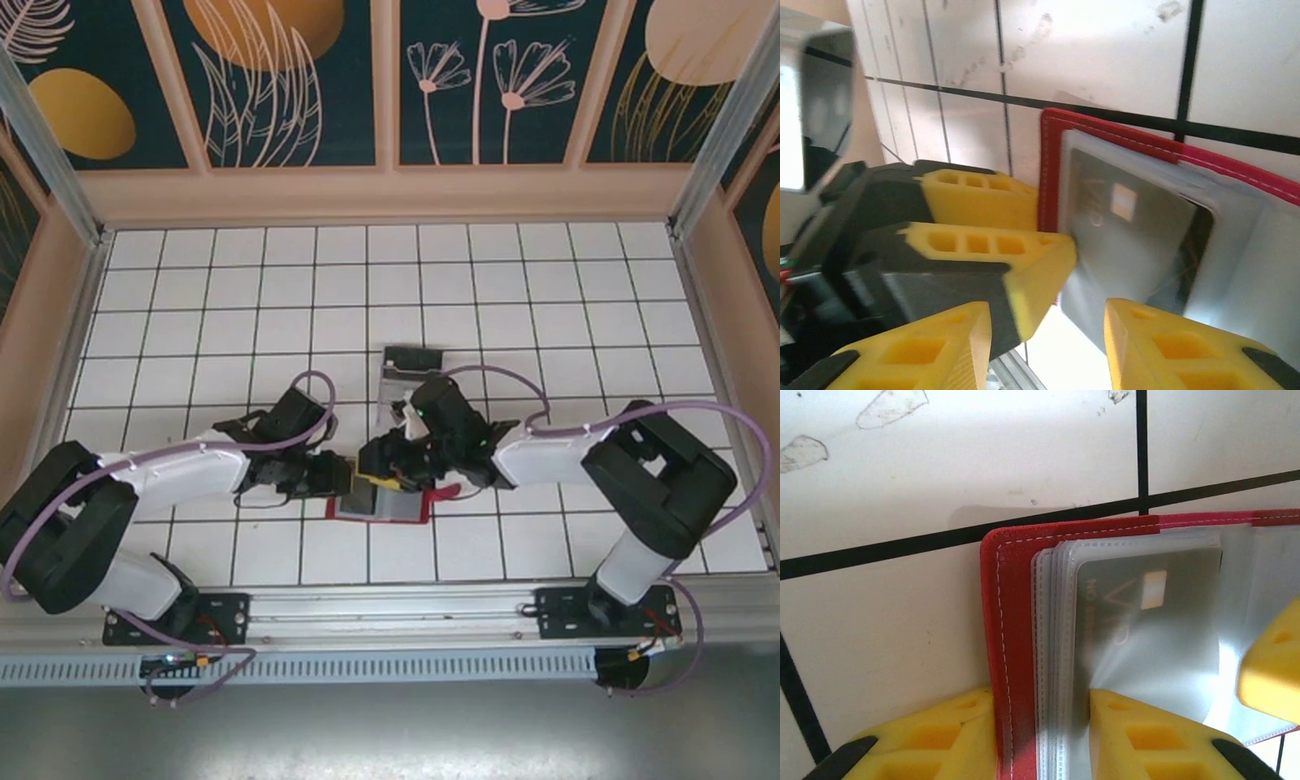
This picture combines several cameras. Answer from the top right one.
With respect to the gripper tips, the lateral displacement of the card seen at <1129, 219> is 3 cm right.
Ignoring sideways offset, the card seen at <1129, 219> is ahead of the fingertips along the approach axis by 2 cm.
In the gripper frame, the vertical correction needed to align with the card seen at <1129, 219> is 2 cm up.
